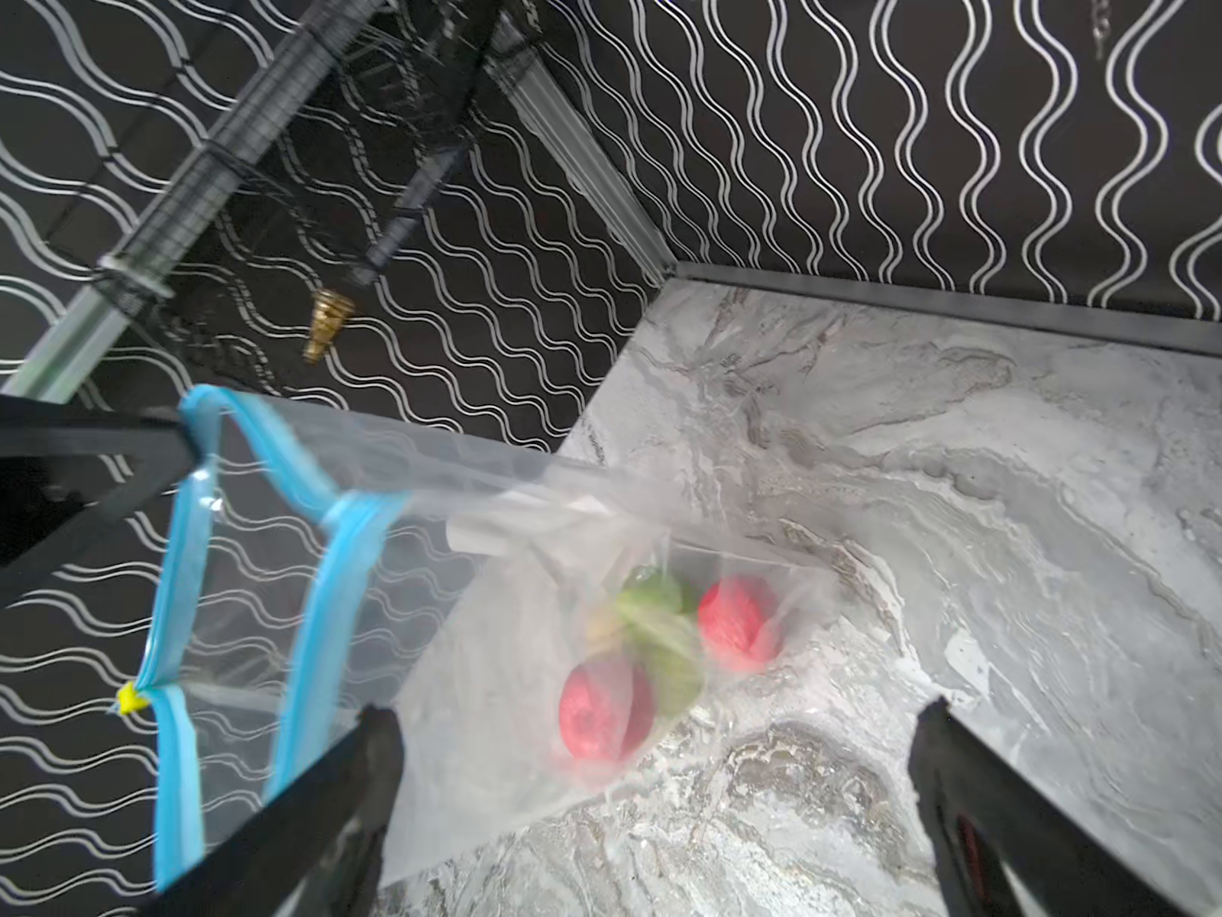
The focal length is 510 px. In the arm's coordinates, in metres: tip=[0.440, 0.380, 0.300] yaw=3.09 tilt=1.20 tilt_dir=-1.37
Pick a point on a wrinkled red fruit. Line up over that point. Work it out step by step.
Wrinkled red fruit: pixel (741, 647)
Going straight down, the gripper lands at: (928, 821)
Error right in the picture ≈ -0.089 m
Error up in the picture ≈ 0.098 m
Picture right, in the arm's axes = (cos(yaw), sin(yaw)) = (cos(3.09), sin(3.09)) = (-0.999, 0.052)
Picture up, in the arm's axes = (-sin(yaw), cos(yaw)) = (-0.052, -0.999)
Move = error right * picture right + error up * picture up = -0.089 * (-0.999, 0.052) + 0.098 * (-0.052, -0.999) = (0.084, -0.103) m
New position = tip + move = (0.440, 0.380) + (0.084, -0.103) = (0.524, 0.277) m
Length of the move = sqrt(0.084^2 + (-0.103)^2) = 0.133 m
Already lined up (within 0.02 m)? 0.133 >= 0.02, so no
